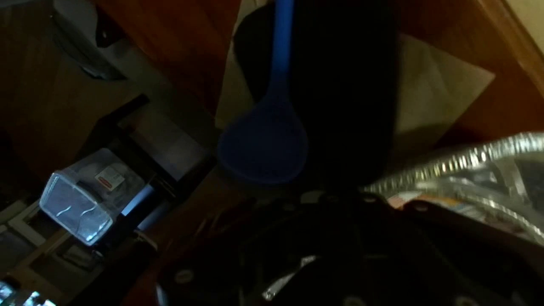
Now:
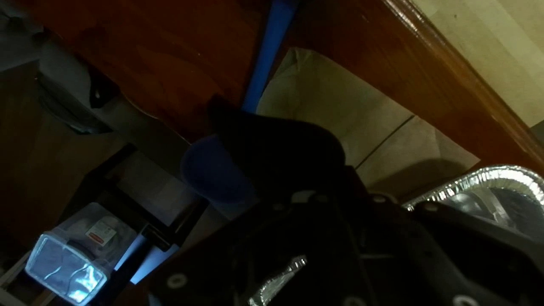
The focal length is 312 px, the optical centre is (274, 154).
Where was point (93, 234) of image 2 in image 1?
[102, 179]
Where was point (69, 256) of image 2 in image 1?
[78, 196]
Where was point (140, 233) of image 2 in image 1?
[148, 183]
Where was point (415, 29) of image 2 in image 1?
out of view
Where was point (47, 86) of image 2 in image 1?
[61, 25]
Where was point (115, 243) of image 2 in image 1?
[123, 189]
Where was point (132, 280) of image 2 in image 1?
[139, 226]
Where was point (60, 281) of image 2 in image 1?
[71, 219]
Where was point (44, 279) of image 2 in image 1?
[56, 216]
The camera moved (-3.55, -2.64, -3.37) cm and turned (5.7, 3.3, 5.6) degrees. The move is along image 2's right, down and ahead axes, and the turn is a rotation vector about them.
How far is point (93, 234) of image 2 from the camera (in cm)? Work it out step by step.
In image 1: (102, 179)
Lens distortion: small
Without the rotation = (102, 179) rotated by (-5.7, -3.3, -5.6) degrees = (80, 231)
Parallax in x = 80 - 93 = -13 px
Pixels from centre = 80 - 274 = -194 px
Depth = (focal length · move right - pixels from centre · move ahead) / parallax = (312 · (-3.55) - (-194) · (-3.37)) / (-13) = (-1107.6 - 653.78) / (-13) = -1761.38 / (-13) = 135.5 cm
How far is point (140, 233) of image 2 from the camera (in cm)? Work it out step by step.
In image 1: (148, 183)
Lens distortion: small
Without the rotation = (148, 183) rotated by (-5.7, -3.3, -5.6) degrees = (129, 229)
Parallax in x = 129 - 140 = -11 px
Pixels from centre = 129 - 274 = -145 px
Depth = (focal length · move right - pixels from centre · move ahead) / parallax = (312 · (-3.55) - (-145) · (-3.37)) / (-11) = (-1107.6 - 488.65) / (-11) = -1596.25 / (-11) = 145.1 cm
